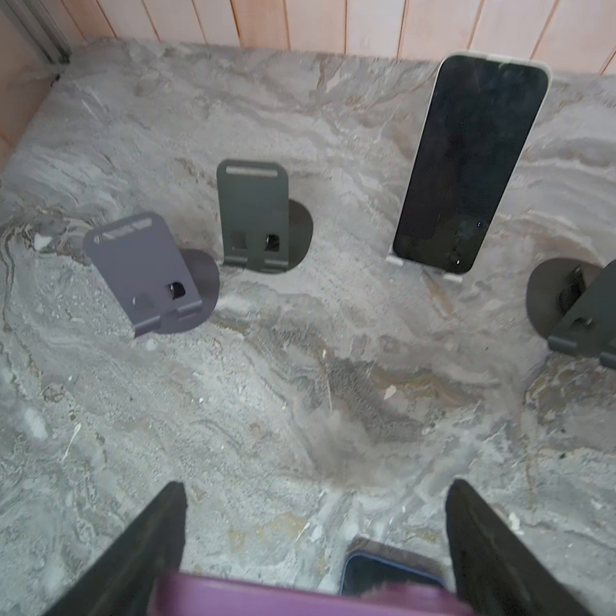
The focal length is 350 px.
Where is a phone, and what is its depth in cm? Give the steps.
Location: (488, 97)
Endpoints: (418, 145), (511, 173)
Apparent size = sqrt((511 - 418)**2 + (173 - 145)**2) = 97 px
True size ~ 6.9 cm
Distance = focal length * true size / apparent size = 350 * 6.9 / 97 = 24.9 cm
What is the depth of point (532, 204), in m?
0.33
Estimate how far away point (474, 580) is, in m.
0.08
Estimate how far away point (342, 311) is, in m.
0.31
